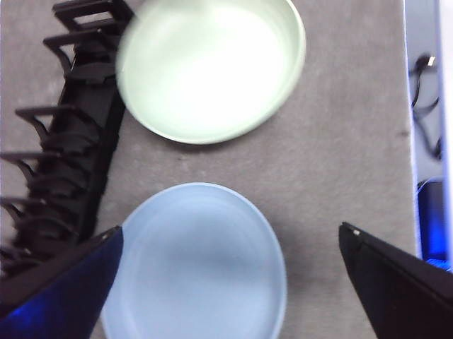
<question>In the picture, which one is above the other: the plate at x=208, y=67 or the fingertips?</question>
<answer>The plate at x=208, y=67</answer>
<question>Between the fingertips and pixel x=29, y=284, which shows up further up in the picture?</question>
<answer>The fingertips</answer>
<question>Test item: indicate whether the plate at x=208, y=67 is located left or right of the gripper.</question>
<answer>Left</answer>
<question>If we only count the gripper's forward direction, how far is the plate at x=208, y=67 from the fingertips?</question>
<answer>34.7 centimetres</answer>
